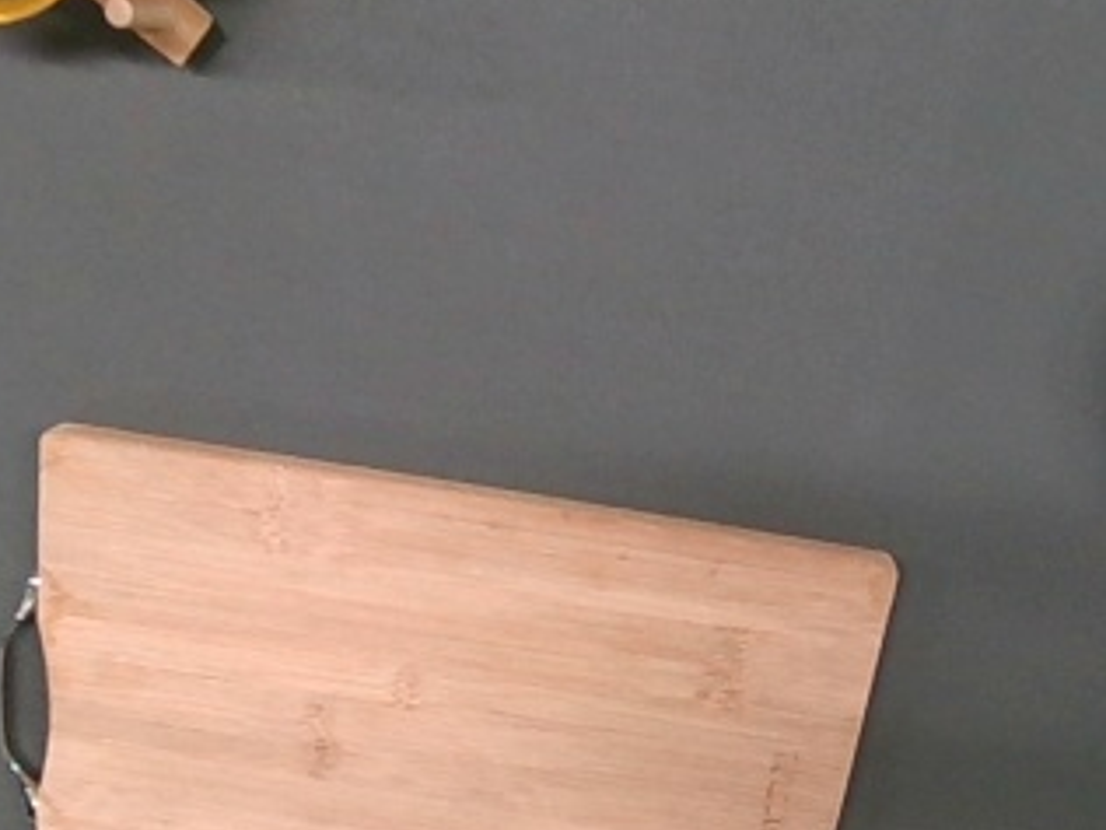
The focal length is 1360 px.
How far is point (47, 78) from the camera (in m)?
0.481
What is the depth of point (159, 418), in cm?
52.1
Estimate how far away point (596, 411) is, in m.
0.512
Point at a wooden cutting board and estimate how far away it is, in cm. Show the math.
Pixel: (439, 782)
Edges: (47, 686), (839, 814)
Apparent size = sqrt((839 - 47)^2 + (814 - 686)^2) = 802 px
Real size: about 32.6 cm
Depth = focal length * real size / apparent size = 1360 * 32.6 / 802 = 55.3 cm
